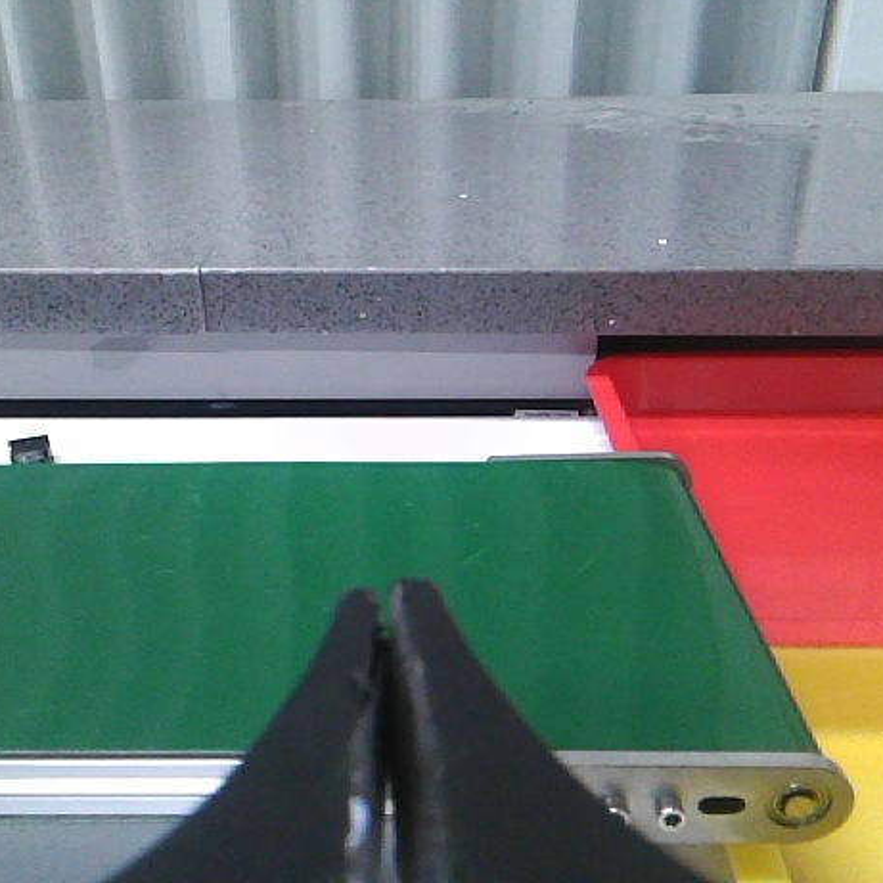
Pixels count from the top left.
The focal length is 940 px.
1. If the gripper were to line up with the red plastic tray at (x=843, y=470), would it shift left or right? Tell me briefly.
From what I can see, right.
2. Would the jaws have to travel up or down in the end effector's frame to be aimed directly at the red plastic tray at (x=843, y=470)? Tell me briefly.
The gripper should go down.
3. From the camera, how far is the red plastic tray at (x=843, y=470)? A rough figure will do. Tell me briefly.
It's about 19 inches away.
